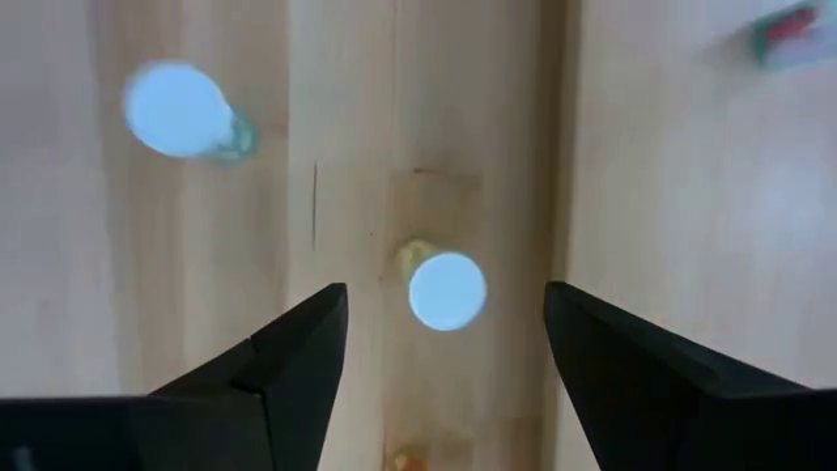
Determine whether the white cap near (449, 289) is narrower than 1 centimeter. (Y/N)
N

